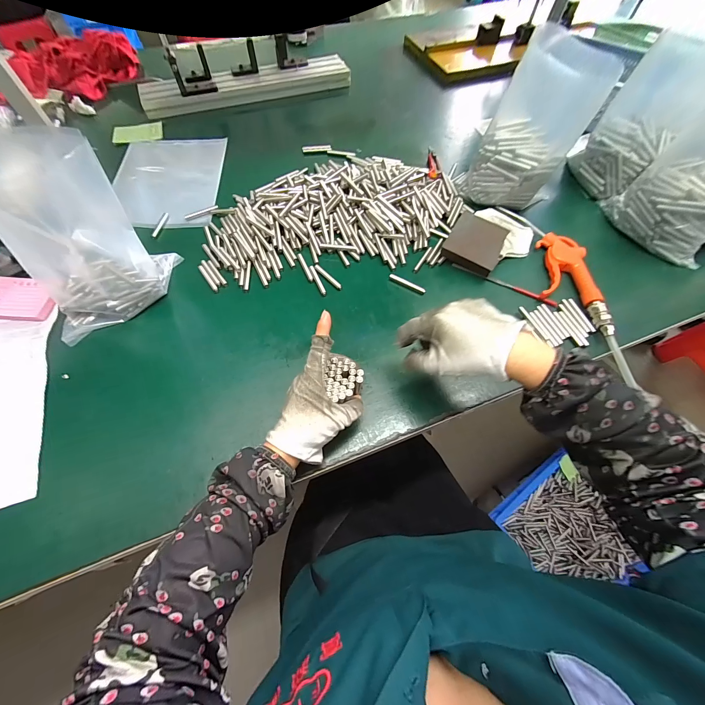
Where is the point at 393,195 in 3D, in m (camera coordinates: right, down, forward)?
(0.071, -0.272, 0.524)

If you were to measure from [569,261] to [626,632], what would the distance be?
0.456m

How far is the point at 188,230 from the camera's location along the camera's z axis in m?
0.519

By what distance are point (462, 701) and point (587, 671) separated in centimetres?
7.3

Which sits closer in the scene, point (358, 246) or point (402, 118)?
point (358, 246)

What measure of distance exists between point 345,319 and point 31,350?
412 mm

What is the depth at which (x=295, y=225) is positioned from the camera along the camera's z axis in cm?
49.6

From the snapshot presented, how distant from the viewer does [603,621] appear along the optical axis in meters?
0.191

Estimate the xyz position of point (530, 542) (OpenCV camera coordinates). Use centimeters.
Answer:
(49.3, 52.5, 83.8)

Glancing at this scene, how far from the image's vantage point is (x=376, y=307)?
1.442 ft

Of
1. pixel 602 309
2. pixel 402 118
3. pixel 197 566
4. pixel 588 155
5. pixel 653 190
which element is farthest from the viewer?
pixel 402 118

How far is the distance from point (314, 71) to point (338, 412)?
902 millimetres

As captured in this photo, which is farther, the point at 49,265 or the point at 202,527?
the point at 49,265

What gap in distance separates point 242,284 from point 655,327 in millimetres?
675

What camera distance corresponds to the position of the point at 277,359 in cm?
39.6

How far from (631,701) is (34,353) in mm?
611

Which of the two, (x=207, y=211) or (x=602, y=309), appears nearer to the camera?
(x=602, y=309)

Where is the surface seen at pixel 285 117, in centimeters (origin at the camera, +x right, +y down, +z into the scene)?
(-18.5, -64.7, 83.4)

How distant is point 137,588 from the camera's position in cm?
21.9

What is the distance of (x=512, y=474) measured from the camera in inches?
36.62

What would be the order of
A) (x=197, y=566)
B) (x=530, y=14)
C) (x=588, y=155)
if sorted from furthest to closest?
(x=530, y=14)
(x=588, y=155)
(x=197, y=566)

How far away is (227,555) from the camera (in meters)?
0.244

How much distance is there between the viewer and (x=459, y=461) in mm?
988
